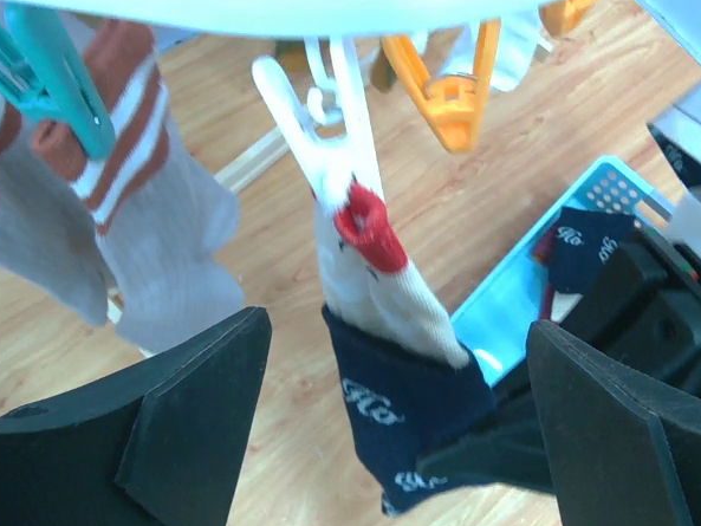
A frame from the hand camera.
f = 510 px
(1) need distance the surface at (x=175, y=387) to the surface at (x=456, y=281)
(A) 0.84 m (B) 0.50 m
Solution: B
(2) need distance the surface at (x=609, y=47) to the surface at (x=659, y=151)
(A) 0.09 m (B) 0.03 m (C) 0.05 m (D) 0.17 m
Solution: D
(3) need distance the surface at (x=372, y=125) to the surface at (x=667, y=346)
(A) 0.51 m (B) 0.26 m
Solution: A
(4) Camera distance of the surface at (x=372, y=125)?
(A) 0.42 m (B) 0.62 m
Solution: B
